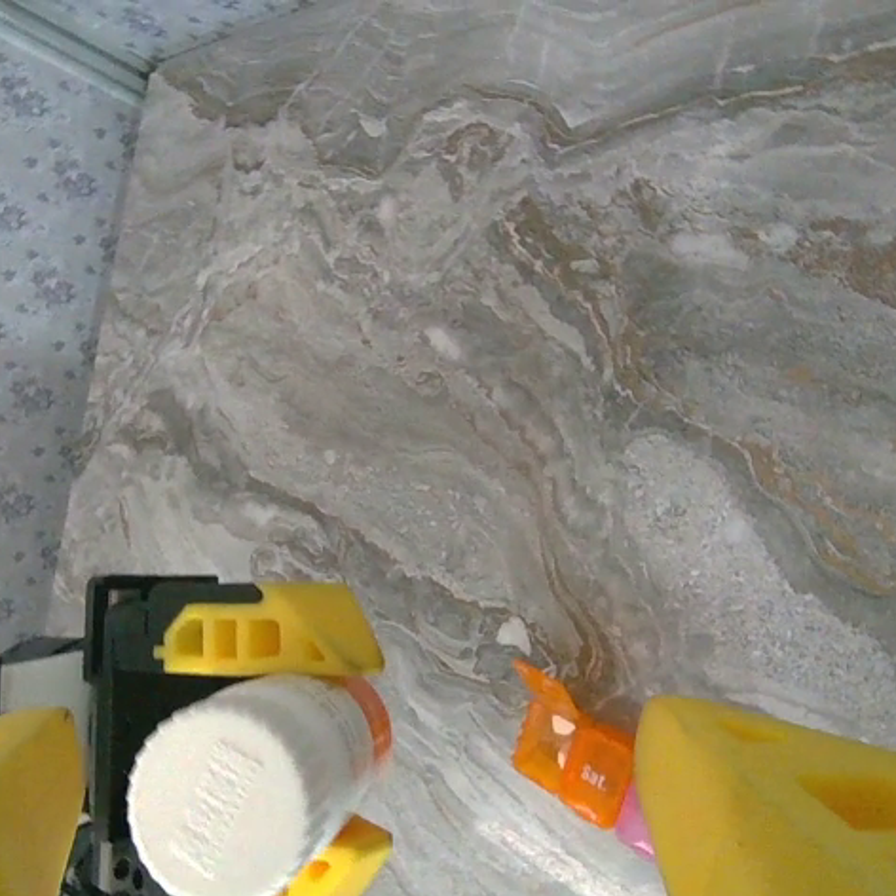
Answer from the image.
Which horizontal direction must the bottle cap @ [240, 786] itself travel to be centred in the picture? Right
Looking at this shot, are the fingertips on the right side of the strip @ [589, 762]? No
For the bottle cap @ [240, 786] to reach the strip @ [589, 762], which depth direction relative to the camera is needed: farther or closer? Farther
